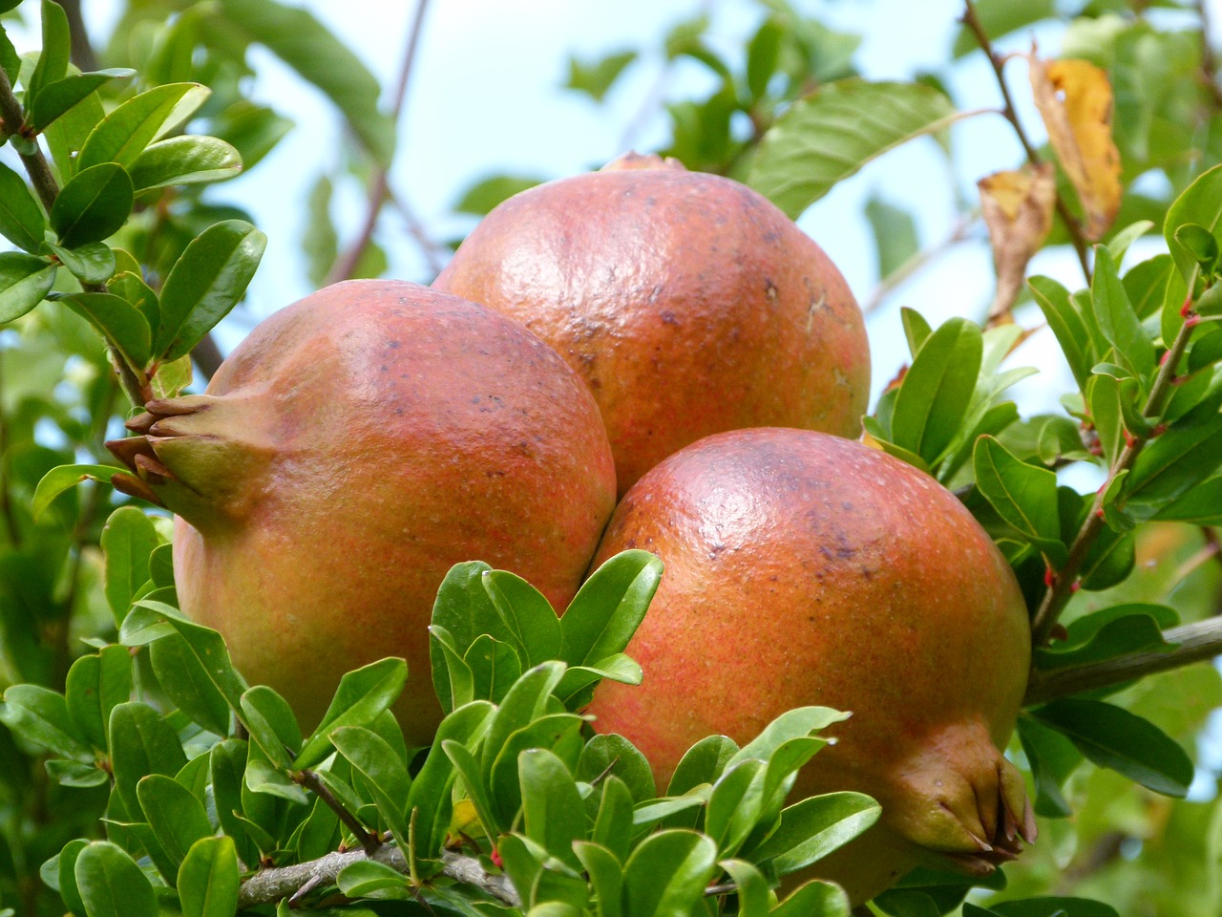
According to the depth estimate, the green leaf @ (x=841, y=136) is 51 centimetres from the camera.
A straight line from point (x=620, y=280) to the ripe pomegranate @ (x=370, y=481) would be 7 centimetres long.
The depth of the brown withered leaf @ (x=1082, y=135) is 48 centimetres.
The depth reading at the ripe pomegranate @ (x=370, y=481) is 33 centimetres.
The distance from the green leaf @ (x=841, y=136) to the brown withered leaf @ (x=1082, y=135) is 6 centimetres.
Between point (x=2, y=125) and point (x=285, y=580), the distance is 9 centimetres.
